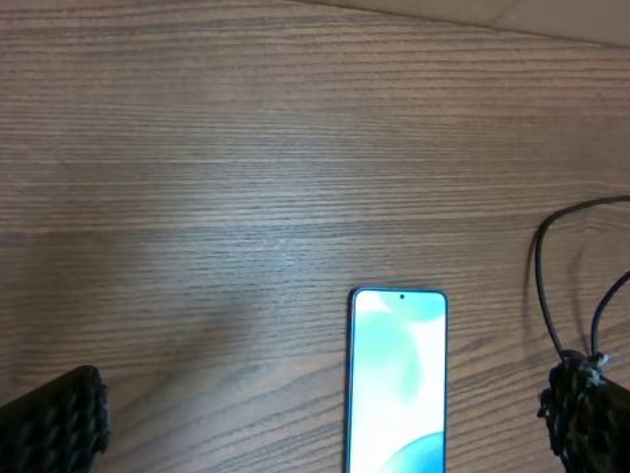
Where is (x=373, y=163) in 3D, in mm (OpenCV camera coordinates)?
(44, -54, 322)

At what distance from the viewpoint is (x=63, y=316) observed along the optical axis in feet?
0.833

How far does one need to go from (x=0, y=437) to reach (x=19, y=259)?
22.8 centimetres

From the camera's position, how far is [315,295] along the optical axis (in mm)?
301

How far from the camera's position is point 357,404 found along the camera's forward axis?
295 millimetres

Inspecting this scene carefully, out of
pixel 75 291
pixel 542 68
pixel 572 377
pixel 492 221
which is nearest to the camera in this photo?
pixel 572 377

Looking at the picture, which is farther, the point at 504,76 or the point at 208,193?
the point at 504,76

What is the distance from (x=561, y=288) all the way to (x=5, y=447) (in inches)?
15.57

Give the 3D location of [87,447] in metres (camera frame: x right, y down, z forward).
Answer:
(-0.045, 0.041, 0.084)

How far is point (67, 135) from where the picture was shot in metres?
0.262

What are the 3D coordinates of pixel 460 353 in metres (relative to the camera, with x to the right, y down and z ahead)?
(0.111, 0.090, 0.331)

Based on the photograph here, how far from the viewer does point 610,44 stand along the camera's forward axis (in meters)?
0.406

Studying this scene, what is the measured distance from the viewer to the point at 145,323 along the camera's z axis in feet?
0.876

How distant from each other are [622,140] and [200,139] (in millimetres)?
382

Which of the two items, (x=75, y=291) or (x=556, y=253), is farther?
(x=556, y=253)

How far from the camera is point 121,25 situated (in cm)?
27.7

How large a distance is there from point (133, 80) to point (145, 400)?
201mm

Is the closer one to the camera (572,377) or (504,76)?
(572,377)

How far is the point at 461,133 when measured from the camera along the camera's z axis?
34.8 cm

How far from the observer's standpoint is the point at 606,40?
1.306 feet

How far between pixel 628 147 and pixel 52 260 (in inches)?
19.01

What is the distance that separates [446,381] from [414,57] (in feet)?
0.825

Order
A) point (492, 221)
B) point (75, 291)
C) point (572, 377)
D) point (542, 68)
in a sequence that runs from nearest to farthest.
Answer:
point (572, 377)
point (75, 291)
point (492, 221)
point (542, 68)
